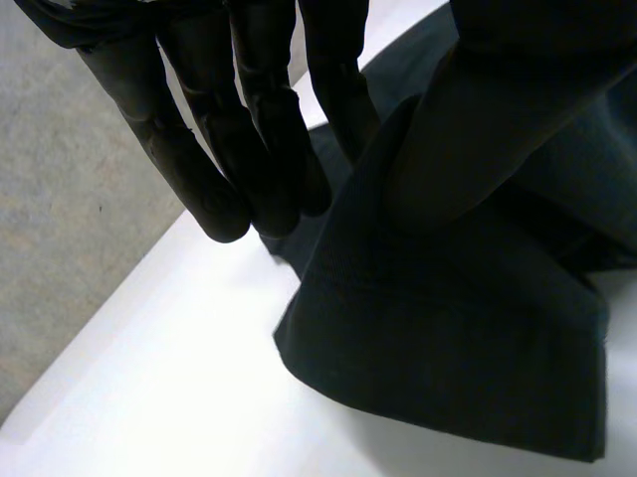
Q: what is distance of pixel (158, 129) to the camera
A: 12.1 centimetres
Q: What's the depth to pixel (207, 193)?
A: 11.9 centimetres
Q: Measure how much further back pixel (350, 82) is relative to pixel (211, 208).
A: 2.3 centimetres
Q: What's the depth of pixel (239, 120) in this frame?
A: 12.5 centimetres
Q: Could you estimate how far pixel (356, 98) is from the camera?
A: 14.2 centimetres
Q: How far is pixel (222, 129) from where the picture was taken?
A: 12.4 centimetres
